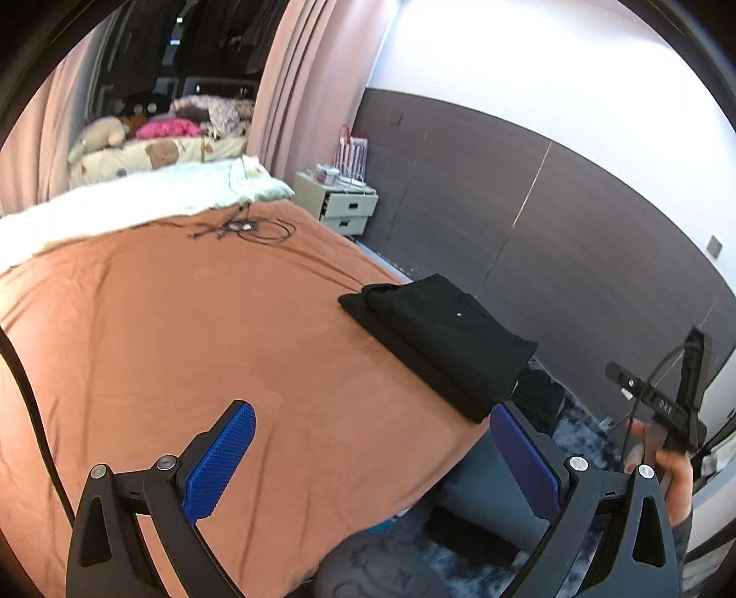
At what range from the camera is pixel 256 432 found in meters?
0.364

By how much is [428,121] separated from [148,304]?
165.3cm

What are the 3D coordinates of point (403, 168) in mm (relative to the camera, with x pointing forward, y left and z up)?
(1570, -208, 943)

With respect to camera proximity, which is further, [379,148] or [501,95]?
[379,148]

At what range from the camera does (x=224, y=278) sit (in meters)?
0.618

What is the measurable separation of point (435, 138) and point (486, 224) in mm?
591

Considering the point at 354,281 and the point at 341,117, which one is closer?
the point at 354,281

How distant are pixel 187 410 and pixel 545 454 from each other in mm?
444

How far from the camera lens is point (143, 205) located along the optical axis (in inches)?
28.08

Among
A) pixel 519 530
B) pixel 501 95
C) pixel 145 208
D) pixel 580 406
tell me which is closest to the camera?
pixel 519 530

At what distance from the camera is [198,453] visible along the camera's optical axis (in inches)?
2.82

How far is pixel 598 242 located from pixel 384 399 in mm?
1247

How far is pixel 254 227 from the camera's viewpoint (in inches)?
33.30

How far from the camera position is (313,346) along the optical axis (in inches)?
21.12

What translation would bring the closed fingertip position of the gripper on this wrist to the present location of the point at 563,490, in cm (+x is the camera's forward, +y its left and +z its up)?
(-7.5, -5.5, -1.3)

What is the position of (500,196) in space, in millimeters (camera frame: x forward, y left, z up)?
(1237, -666, 633)

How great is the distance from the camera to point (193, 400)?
0.366 meters

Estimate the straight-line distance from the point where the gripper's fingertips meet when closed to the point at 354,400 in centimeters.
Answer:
34.9

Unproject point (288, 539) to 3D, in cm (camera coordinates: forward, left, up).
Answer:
(26.0, 10.0, -26.7)

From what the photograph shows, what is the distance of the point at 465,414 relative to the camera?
49.8 cm

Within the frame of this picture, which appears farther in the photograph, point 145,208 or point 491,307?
point 491,307

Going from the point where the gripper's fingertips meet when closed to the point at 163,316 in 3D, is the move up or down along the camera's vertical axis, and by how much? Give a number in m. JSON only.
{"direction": "up", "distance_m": 0.043}

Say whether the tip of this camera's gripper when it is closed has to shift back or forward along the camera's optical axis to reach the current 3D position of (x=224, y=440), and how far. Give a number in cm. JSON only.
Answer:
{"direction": "back", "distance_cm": 4.8}

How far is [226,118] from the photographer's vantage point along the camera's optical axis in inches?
47.98

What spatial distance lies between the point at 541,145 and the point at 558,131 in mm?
126

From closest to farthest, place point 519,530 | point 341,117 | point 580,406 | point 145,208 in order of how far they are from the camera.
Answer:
point 519,530, point 145,208, point 580,406, point 341,117

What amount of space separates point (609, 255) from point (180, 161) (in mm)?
2232
